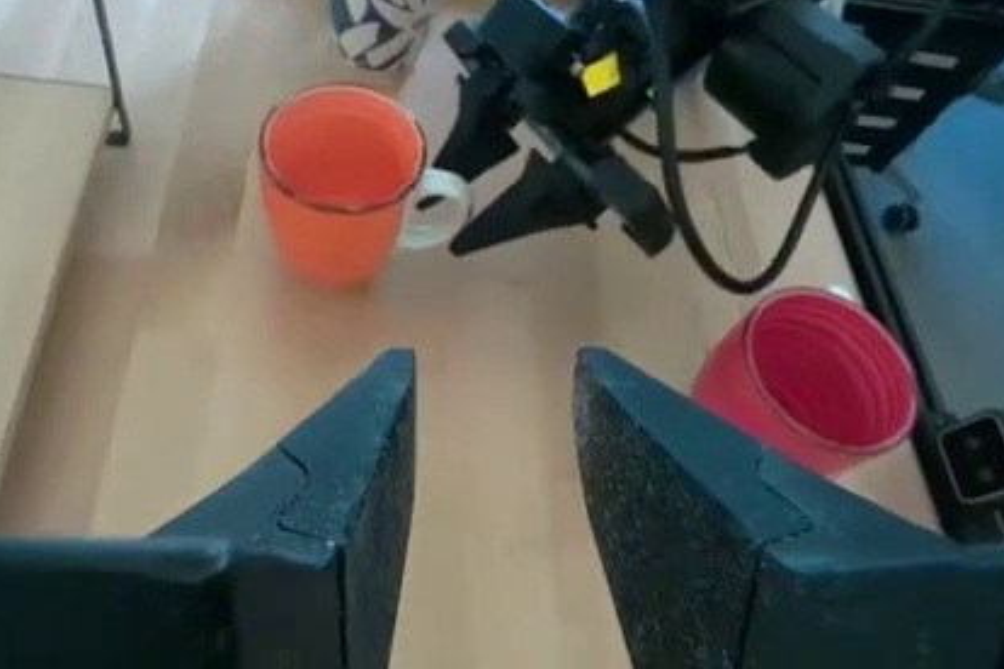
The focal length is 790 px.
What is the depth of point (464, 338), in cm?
47.4
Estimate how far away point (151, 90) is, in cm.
54.5
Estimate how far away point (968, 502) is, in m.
0.44
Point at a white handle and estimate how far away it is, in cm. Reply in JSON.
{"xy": [425, 233], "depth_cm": 47.5}
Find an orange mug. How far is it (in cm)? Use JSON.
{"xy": [345, 146], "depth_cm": 45.3}
